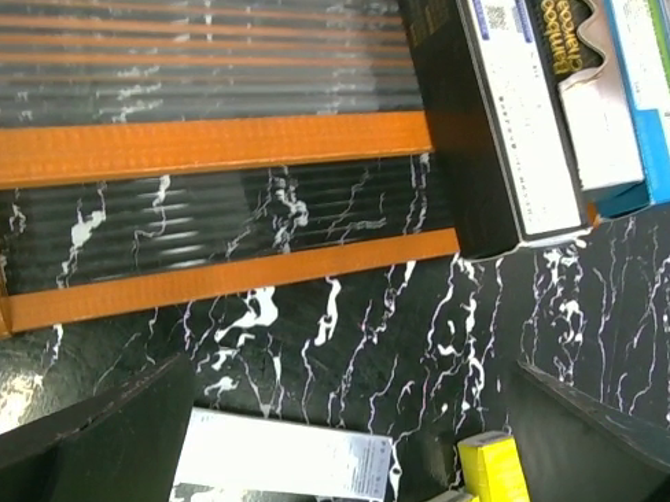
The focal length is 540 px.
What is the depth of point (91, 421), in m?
0.093
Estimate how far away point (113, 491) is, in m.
0.099
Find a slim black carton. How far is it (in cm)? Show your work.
Position in the image: (499, 130)
Endpoints: (428, 118), (555, 87)
Size in pixels = sqrt((555 - 428)**2 + (118 - 87)**2) = 131 px
True size ~ 6.3 cm
Distance from the camera = focal length * true size / size in pixels = 540 * 6.3 / 131 = 26.0 cm
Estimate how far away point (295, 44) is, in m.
0.423
